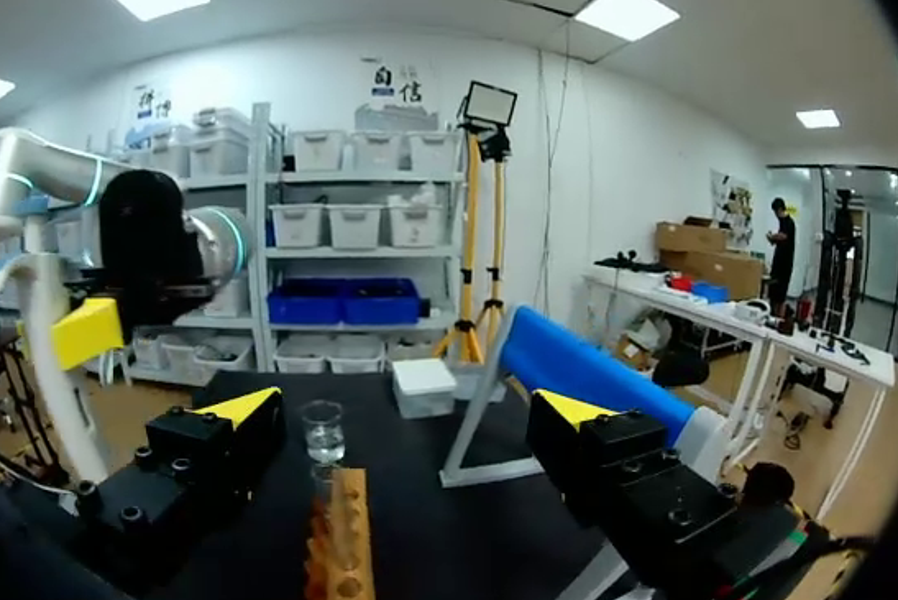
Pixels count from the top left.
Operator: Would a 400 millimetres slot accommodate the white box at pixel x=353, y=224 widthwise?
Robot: yes
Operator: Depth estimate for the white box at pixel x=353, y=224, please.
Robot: approx. 69.2 inches
